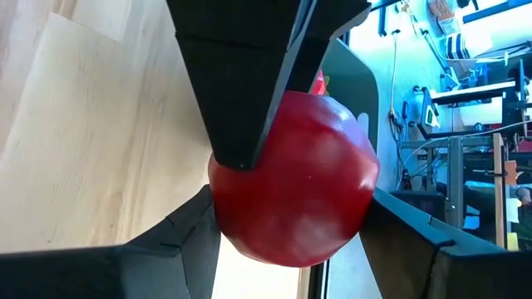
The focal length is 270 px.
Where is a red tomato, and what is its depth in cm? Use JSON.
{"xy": [291, 204], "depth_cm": 8.2}
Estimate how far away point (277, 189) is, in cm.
8.1
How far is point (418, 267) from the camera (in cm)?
6.9
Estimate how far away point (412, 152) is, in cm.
309.4
